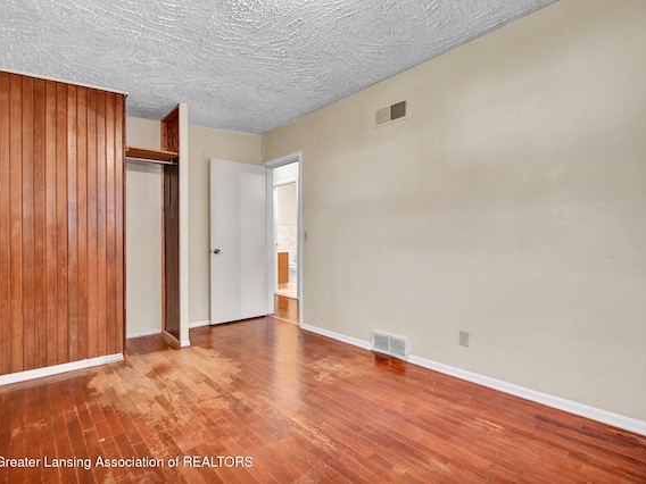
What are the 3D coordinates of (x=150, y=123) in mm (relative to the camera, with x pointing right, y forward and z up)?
(-2137, 4472, 1475)

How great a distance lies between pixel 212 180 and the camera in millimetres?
4754

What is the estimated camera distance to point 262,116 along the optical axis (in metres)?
4.48

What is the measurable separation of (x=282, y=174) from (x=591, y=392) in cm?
580

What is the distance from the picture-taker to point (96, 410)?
8.13 feet

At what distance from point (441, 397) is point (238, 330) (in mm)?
2738

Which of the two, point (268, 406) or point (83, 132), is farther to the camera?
point (83, 132)

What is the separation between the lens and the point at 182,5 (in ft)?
7.45

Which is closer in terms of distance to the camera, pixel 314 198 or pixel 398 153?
pixel 398 153

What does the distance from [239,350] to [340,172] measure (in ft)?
7.29

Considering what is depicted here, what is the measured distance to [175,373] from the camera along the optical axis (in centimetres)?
316

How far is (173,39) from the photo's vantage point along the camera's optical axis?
267 cm

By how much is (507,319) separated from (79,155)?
3.92 meters

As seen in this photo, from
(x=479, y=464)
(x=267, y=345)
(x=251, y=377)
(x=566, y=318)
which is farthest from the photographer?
(x=267, y=345)

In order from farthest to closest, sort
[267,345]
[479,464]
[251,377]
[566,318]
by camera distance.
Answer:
[267,345]
[251,377]
[566,318]
[479,464]

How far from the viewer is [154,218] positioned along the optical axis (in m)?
4.50

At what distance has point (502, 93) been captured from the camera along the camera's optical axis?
2691 millimetres

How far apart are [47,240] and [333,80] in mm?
2975

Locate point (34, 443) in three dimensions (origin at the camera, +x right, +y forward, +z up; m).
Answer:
(-1.67, 2.09, -1.17)

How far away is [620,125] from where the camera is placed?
7.14ft

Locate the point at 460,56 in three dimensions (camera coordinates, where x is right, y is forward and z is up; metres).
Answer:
(1.11, 2.93, 1.51)

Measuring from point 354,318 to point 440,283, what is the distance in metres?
1.17
